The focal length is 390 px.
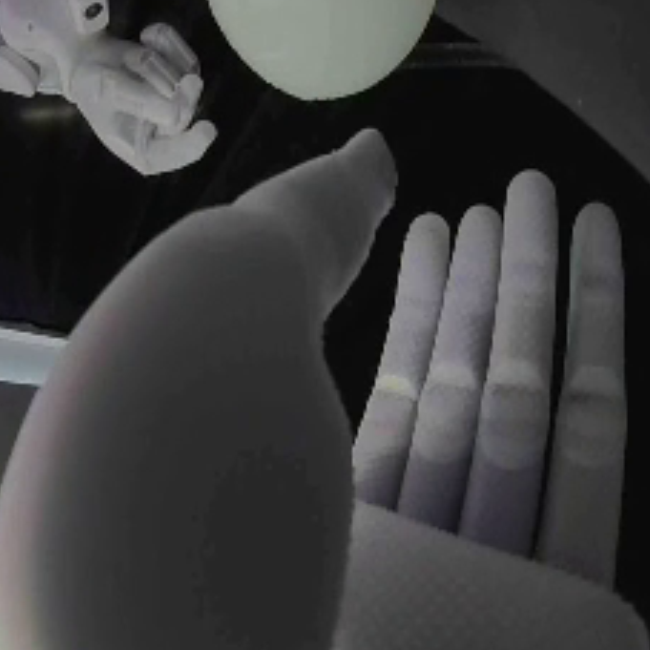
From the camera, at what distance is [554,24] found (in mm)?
219

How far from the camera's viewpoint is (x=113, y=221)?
1.404m

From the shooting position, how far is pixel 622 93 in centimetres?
20.4

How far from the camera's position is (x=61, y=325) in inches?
63.33

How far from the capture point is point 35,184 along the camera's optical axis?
3.744ft

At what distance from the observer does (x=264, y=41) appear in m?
0.209

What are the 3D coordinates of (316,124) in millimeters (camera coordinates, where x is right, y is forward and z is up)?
(-20, 935, 404)

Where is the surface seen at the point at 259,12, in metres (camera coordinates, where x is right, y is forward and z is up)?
(-0.037, 0.195, 0.144)

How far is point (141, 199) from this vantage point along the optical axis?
1398 mm

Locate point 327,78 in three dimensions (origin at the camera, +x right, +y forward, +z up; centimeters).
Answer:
(0.2, 22.6, 12.3)

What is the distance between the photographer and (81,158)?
3.857ft

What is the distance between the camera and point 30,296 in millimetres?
1427
